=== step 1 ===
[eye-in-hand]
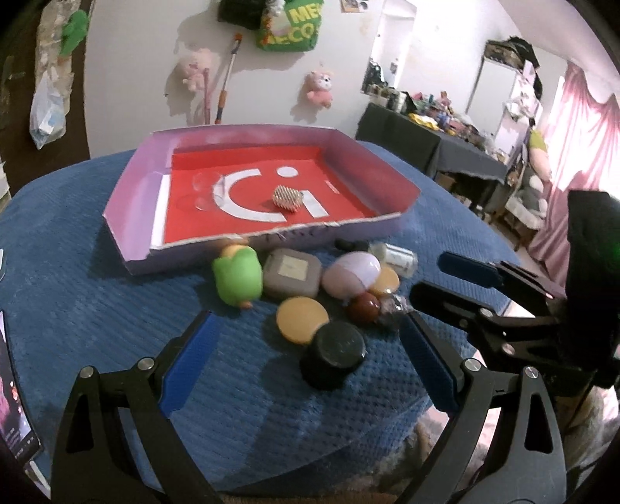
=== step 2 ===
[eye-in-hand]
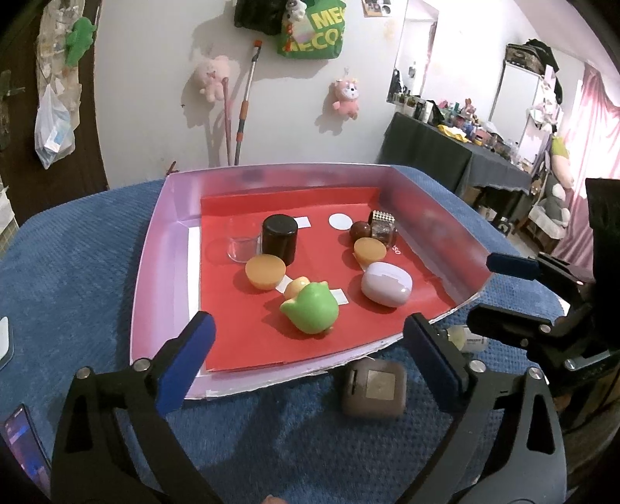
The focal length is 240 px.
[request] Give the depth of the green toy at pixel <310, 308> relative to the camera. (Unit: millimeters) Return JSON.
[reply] {"estimate_mm": 178}
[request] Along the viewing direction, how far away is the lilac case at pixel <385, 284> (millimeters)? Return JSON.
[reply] {"estimate_mm": 214}
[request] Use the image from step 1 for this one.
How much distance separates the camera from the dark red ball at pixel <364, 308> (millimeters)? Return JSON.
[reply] {"estimate_mm": 179}
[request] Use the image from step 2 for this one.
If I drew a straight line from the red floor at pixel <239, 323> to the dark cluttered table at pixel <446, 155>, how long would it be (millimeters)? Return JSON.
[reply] {"estimate_mm": 1308}
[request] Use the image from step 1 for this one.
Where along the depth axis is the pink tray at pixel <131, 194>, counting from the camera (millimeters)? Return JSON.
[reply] {"estimate_mm": 198}
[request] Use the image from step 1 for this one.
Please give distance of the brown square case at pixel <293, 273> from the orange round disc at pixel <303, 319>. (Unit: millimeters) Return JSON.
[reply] {"estimate_mm": 43}
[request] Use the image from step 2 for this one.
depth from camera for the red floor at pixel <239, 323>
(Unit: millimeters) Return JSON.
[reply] {"estimate_mm": 191}
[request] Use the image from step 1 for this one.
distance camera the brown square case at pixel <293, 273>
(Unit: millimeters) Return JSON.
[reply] {"estimate_mm": 196}
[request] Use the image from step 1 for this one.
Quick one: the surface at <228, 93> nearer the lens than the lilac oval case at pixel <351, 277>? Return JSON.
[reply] {"estimate": false}
